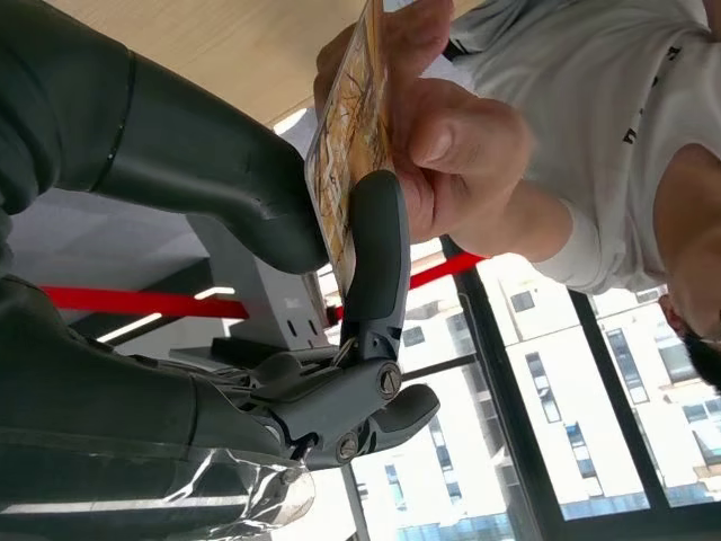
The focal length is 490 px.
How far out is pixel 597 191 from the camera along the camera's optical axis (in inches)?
29.53

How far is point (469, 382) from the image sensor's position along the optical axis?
12.244 feet

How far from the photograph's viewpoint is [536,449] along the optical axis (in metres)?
3.364

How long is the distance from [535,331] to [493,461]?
1.000 metres

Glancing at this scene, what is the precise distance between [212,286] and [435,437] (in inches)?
80.74

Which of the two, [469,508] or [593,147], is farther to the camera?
[469,508]

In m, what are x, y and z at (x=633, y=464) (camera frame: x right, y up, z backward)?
(1.760, -1.254, -3.123)

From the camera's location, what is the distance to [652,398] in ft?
10.446

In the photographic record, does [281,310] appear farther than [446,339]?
No

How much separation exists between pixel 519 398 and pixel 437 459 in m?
0.812

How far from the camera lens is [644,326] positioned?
3295mm

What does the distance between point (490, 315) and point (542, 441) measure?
0.952m

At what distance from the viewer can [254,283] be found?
1.294 m

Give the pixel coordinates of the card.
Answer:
(346, 135)

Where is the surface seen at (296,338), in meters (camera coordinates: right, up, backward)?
(-0.169, -0.181, -1.278)

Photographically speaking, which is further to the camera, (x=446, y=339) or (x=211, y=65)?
(x=446, y=339)

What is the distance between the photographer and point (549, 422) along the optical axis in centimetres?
340.1

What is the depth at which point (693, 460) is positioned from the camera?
9.755 ft
